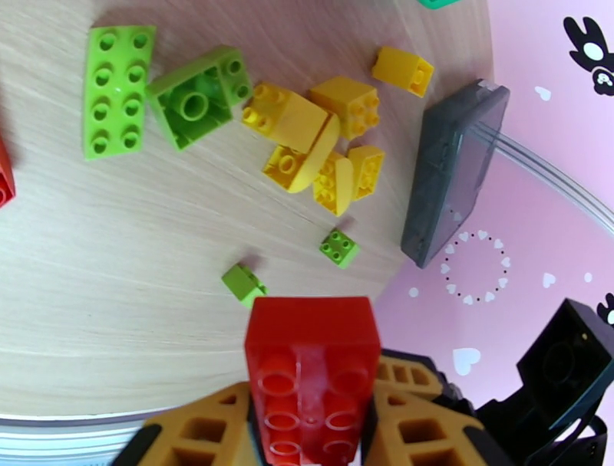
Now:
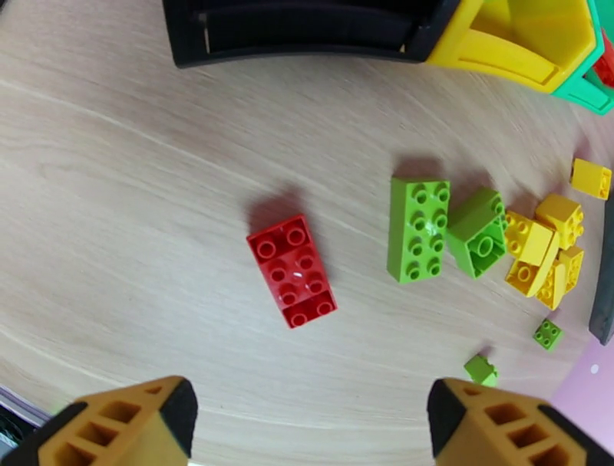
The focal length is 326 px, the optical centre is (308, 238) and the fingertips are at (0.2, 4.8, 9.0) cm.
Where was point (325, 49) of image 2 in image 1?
out of view
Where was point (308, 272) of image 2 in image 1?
out of view
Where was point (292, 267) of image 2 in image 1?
out of view
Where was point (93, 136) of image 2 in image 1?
out of view
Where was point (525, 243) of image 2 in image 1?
[279, 118]
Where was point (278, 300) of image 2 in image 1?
out of view
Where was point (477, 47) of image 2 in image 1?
out of view
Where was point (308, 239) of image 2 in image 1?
out of view
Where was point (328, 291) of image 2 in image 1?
[3, 175]
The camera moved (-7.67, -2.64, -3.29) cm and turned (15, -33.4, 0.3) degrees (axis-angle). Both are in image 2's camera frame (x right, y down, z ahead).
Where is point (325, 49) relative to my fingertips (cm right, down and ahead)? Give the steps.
Same point in image 1: out of view, so can't triangulate
Estimated depth ≈ 12.3 cm
Right of the camera ≈ 0.7 cm
Down from the camera ≈ -8.3 cm
From the fingertips = (right, down, depth) − fingertips = (0.7, -8.3, 12.3) − (0.2, 4.8, 9.0) = (0.5, -13.1, 3.3) cm
Between the fingers? no
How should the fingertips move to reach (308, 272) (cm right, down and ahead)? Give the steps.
Same point in image 1: out of view, so can't triangulate
Estimated depth ≈ 17.7 cm
Right of the camera = (x − centre x) × depth ÷ focal length = (308 − 308) × 17.7 ÷ 326 = 0.0 cm
Down from the camera = (y − centre y) × depth ÷ focal length = (272 − 238) × 17.7 ÷ 326 = 1.8 cm
From the fingertips = (right, down, depth) − fingertips = (0.0, 1.8, 17.7) − (0.2, 4.8, 9.0) = (-0.2, -3.0, 8.7) cm
Between the fingers? no
